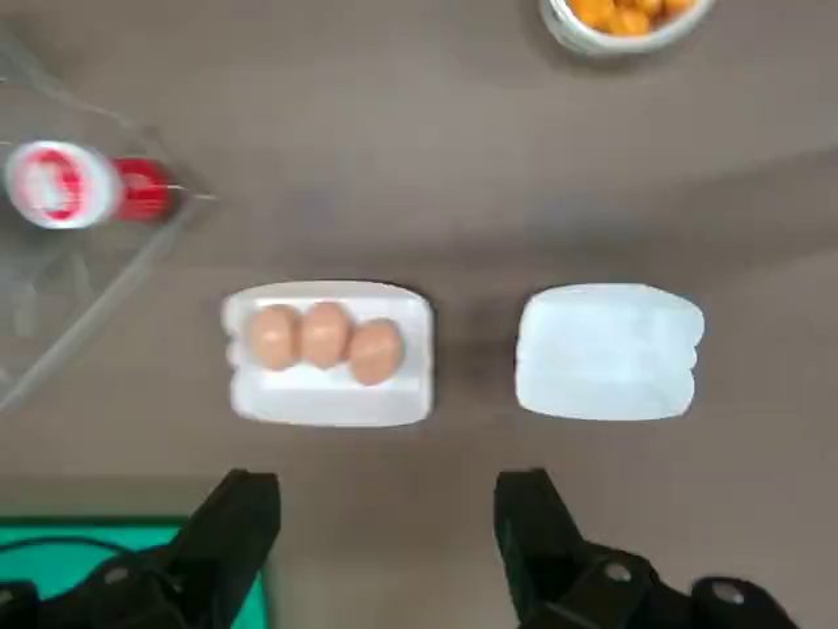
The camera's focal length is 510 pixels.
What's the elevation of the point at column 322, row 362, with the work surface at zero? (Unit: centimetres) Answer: 3.2 cm
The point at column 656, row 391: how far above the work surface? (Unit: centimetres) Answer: 1.8 cm
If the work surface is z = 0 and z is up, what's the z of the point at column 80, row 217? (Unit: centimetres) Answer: 10.5 cm
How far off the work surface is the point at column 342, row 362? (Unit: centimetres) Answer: 2.4 cm
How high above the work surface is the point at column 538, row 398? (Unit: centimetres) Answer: 1.9 cm
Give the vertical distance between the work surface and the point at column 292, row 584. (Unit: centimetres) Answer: 0.0 cm
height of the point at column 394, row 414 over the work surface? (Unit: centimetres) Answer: 1.6 cm
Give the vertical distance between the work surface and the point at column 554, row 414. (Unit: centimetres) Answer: 2.2 cm
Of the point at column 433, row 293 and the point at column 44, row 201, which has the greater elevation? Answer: the point at column 44, row 201
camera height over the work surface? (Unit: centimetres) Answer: 43.3 cm
